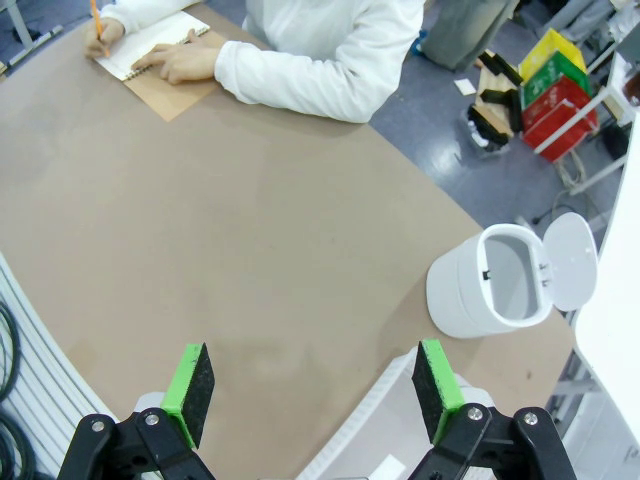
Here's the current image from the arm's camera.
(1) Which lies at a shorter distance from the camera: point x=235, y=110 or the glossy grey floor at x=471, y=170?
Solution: Going with point x=235, y=110.
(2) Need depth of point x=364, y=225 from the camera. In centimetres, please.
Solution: I'd say 54 cm.
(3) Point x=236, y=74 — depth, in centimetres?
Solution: It's 52 cm away.
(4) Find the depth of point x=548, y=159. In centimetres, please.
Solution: 191 cm.
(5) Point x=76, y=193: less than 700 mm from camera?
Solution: yes
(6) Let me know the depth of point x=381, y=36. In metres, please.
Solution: 0.49 m.
